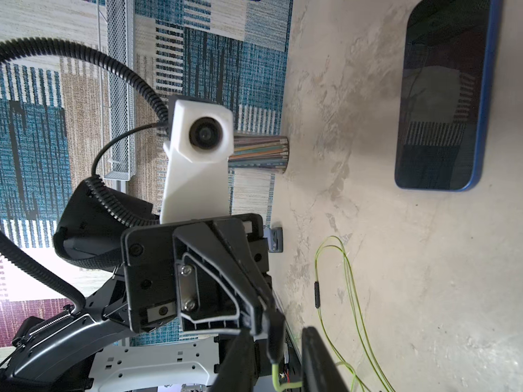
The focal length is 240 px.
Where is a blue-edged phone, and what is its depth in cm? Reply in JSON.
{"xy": [453, 28], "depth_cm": 17.7}
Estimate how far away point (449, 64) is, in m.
0.18
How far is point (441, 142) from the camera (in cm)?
18.5
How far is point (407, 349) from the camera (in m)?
0.22
